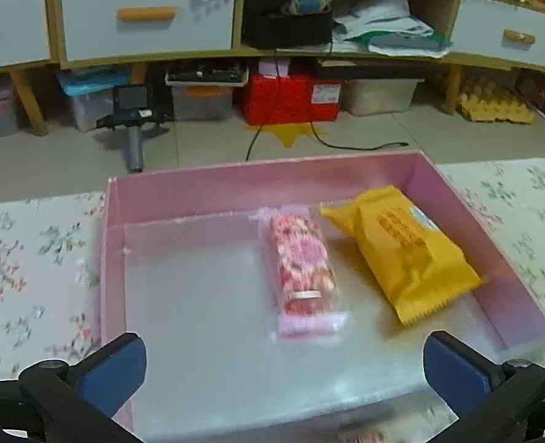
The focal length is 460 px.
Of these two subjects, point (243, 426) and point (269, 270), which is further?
point (269, 270)

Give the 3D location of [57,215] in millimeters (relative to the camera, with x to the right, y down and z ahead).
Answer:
(-174, -5, 344)

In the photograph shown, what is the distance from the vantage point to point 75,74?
0.961 m

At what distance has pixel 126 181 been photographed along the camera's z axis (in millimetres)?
319

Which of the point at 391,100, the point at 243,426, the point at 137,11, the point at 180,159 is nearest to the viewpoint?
the point at 243,426

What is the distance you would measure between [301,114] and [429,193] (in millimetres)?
789

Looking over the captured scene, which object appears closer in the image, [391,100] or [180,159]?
[180,159]

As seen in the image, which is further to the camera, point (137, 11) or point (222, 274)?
point (137, 11)

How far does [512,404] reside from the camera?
2.85 inches

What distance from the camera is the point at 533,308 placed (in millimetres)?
250

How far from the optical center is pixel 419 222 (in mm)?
298

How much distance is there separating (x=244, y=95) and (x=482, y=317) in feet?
2.997

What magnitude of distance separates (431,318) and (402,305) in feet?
0.135

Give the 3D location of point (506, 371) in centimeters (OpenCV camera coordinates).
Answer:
(5.3, 3.4, 9.0)

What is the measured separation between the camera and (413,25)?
102.0 cm

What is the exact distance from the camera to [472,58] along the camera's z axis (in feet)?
3.583

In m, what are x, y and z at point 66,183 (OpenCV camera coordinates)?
(-0.429, -0.080, 0.889)

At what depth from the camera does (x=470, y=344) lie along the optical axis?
0.279 metres

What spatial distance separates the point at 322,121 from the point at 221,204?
0.835 meters

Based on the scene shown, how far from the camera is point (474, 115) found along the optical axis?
1.238m

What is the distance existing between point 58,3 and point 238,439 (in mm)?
903

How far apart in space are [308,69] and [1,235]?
88.0cm

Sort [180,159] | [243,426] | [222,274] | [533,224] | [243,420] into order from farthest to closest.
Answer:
[180,159], [533,224], [222,274], [243,420], [243,426]
